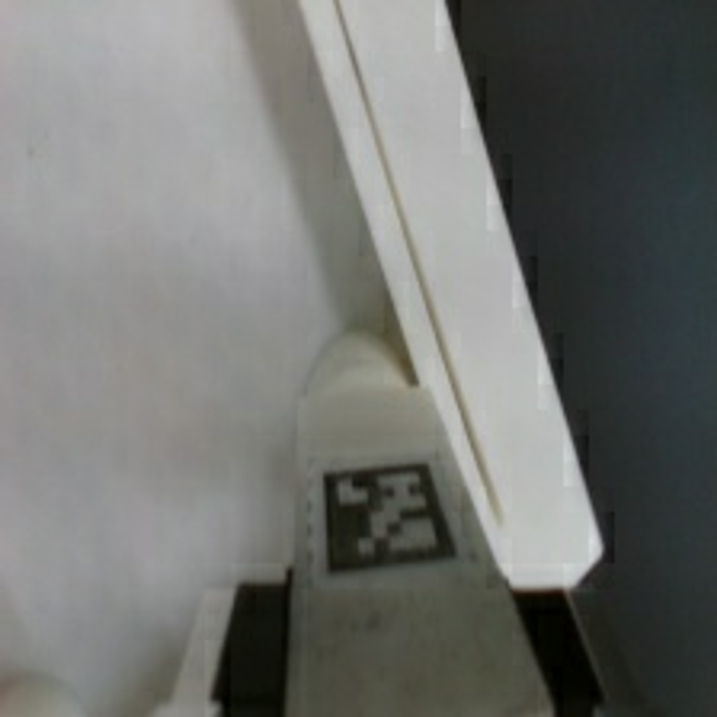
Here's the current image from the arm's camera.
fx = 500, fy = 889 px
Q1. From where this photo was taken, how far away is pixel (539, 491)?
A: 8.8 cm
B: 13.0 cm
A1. B

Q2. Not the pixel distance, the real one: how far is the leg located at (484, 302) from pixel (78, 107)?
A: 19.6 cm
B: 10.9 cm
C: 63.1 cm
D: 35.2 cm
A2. B

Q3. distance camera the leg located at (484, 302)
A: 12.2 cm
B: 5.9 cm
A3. A

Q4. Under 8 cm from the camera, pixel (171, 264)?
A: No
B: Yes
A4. A

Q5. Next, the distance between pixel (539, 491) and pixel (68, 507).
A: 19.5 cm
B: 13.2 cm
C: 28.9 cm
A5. B

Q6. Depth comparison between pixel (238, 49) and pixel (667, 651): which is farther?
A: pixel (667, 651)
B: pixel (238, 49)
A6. A

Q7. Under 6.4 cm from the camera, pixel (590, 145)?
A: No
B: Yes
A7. A

